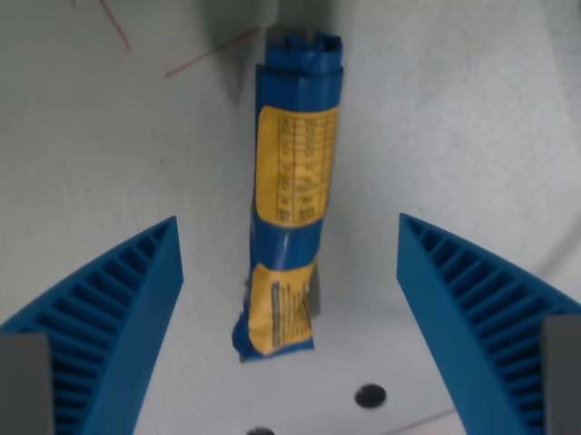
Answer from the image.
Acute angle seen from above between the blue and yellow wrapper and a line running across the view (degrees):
87 deg
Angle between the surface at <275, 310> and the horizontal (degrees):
7 deg
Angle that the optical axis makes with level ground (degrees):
65 deg
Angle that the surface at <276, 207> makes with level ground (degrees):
24 deg
